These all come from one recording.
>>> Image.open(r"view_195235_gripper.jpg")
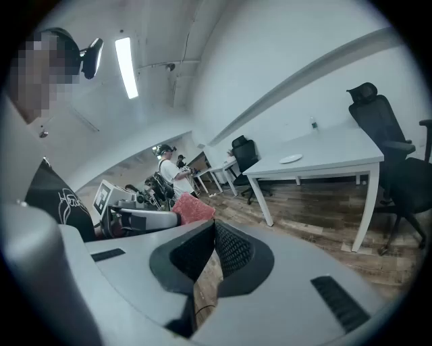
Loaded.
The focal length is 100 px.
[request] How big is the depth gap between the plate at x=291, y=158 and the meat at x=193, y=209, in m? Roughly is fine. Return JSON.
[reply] {"estimate_m": 0.5}
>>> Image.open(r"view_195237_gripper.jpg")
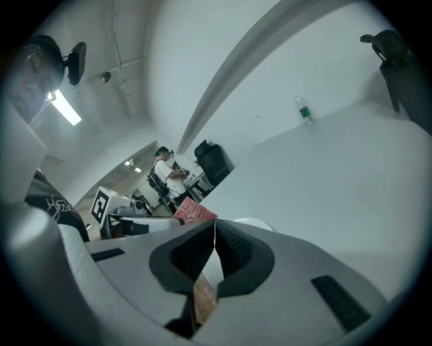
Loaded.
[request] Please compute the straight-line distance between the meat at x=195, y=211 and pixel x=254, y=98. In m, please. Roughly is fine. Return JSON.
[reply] {"estimate_m": 1.0}
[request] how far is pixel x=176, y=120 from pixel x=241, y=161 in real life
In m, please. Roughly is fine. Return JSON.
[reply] {"estimate_m": 1.2}
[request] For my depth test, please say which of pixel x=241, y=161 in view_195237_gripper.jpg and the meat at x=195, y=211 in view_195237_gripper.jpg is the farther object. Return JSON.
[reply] {"estimate": "pixel x=241, y=161 in view_195237_gripper.jpg"}
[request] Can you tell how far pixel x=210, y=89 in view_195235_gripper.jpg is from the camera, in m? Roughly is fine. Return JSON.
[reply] {"estimate_m": 1.9}
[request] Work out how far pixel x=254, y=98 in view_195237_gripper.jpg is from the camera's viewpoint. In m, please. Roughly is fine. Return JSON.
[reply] {"estimate_m": 0.7}
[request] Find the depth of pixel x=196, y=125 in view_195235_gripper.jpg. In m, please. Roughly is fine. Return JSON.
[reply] {"estimate_m": 3.1}
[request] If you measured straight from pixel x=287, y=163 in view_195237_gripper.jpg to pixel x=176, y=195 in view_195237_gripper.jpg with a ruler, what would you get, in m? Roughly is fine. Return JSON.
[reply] {"estimate_m": 1.5}
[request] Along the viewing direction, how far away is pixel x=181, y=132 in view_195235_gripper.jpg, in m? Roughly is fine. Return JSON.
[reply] {"estimate_m": 3.0}
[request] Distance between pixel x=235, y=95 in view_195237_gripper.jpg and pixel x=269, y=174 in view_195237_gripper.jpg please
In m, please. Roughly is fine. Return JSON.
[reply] {"estimate_m": 0.9}
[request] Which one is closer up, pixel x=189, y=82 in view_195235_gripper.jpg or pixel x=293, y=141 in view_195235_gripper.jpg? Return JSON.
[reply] {"estimate": "pixel x=293, y=141 in view_195235_gripper.jpg"}
